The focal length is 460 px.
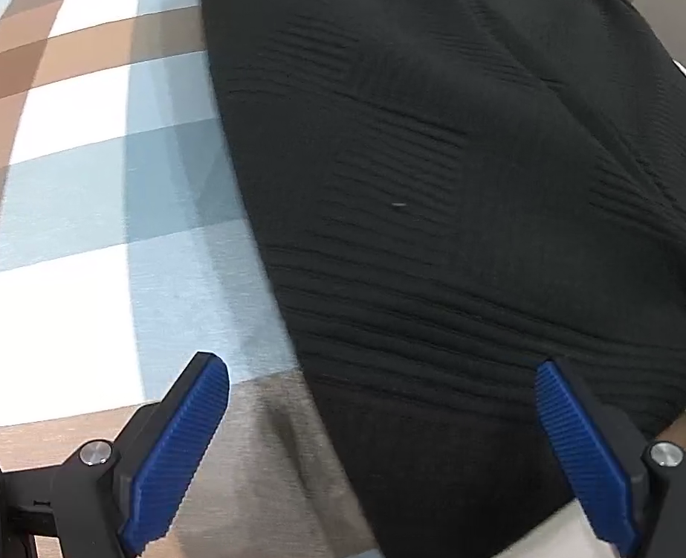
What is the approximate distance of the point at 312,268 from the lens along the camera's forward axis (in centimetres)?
14.4

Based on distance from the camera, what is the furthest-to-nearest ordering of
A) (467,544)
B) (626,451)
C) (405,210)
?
(405,210) > (467,544) > (626,451)

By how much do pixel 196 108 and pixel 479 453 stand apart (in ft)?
0.667

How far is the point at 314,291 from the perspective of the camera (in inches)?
5.56

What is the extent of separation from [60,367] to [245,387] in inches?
2.81

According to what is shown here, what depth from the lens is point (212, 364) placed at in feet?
0.367

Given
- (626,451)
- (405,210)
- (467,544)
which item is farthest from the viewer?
(405,210)

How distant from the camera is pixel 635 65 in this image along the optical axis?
253 millimetres

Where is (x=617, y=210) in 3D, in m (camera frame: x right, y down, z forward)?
(0.119, -0.027, 0.169)

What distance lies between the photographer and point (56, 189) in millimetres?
180

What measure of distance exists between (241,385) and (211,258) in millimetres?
53

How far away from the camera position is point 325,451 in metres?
0.142

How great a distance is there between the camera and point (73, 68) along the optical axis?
227 millimetres

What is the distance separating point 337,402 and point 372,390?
11 mm

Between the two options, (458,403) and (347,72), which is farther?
(347,72)

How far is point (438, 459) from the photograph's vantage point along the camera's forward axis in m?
0.124

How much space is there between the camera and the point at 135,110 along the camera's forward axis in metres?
0.211

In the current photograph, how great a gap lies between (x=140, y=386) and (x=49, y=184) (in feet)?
0.373

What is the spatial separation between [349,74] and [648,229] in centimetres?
14.9

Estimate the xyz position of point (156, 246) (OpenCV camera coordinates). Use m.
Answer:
(-0.075, -0.012, 0.172)

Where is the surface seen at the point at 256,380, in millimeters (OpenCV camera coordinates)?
(-30, 35, 151)

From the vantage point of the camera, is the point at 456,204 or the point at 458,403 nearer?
the point at 458,403

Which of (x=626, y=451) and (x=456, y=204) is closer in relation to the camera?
(x=626, y=451)
